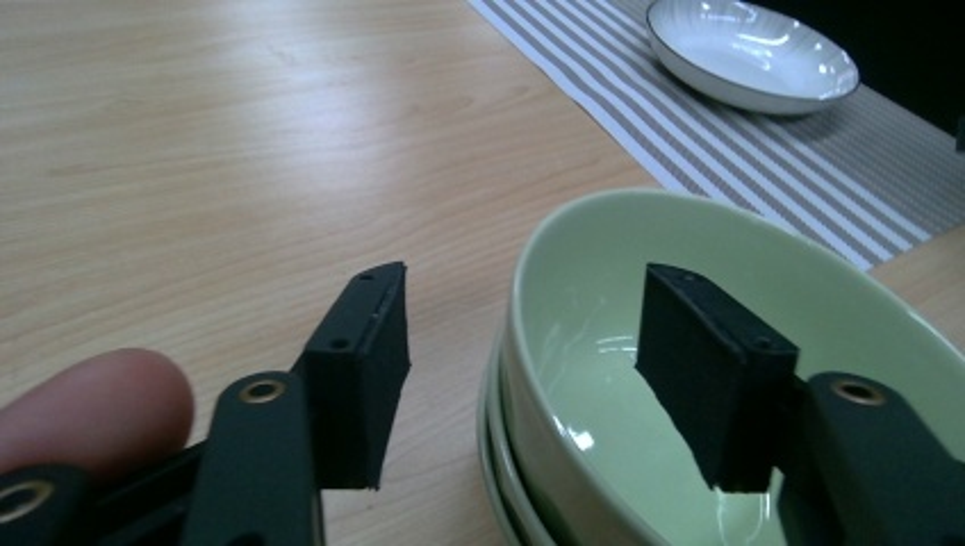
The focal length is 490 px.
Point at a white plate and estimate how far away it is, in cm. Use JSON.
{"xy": [736, 48], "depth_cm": 46.6}
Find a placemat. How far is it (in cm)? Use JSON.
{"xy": [850, 171], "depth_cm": 36.6}
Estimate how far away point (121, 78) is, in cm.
32.3
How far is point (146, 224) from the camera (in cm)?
24.9
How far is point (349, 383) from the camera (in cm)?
7.4
